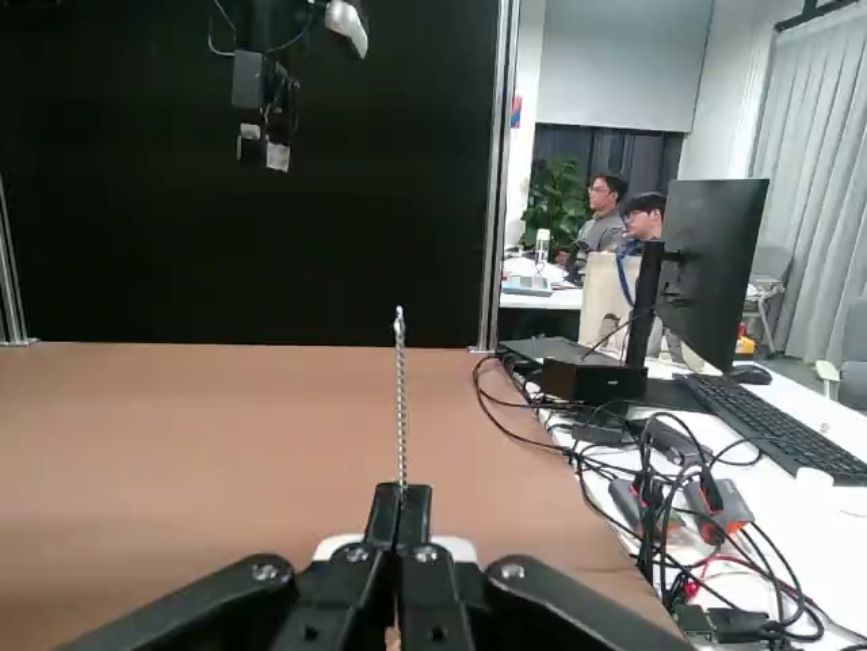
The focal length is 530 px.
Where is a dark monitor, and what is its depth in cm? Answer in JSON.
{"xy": [711, 216], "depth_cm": 96.4}
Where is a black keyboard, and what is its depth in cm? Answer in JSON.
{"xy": [793, 446], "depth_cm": 86.9}
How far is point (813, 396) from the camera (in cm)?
115.7
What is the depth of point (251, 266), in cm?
126.3
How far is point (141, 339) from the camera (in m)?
1.283
